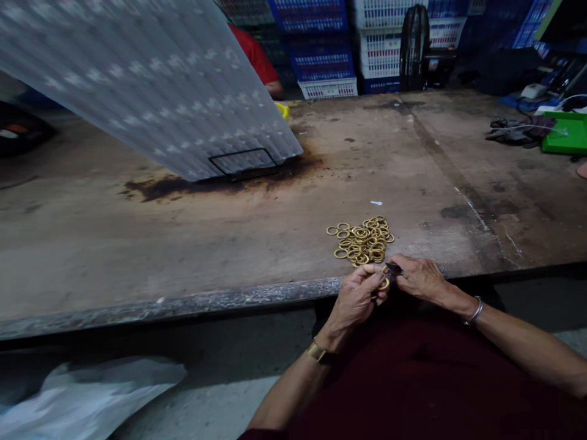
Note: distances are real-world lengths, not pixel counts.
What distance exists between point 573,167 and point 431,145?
44.0 centimetres

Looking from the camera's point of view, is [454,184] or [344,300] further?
[454,184]

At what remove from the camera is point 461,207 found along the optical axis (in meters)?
0.37

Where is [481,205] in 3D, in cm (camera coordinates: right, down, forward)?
(44.7, -4.9, 35.0)

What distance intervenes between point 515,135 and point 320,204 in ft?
2.27

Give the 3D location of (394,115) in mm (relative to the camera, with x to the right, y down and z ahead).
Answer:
(394, -581, 725)

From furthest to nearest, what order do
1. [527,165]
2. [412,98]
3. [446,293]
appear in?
[412,98], [527,165], [446,293]

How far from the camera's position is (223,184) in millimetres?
747

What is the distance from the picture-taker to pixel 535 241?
25.3cm

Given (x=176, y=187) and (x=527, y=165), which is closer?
(x=527, y=165)

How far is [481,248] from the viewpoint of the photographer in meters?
0.29

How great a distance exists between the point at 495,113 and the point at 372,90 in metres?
1.77

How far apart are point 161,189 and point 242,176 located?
0.25 m

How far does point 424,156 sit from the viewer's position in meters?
0.53

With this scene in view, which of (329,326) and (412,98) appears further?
(412,98)

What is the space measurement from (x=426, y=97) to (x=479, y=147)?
0.52 metres

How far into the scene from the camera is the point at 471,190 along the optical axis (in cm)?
38.5

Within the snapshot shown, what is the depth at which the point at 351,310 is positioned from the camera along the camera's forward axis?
263mm

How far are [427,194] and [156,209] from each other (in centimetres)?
75.8

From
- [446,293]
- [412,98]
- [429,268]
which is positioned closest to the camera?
[446,293]

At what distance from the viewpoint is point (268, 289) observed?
0.44m

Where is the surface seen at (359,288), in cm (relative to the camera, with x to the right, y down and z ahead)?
(9.2, 13.5, 27.9)

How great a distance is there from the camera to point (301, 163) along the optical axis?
2.275 feet
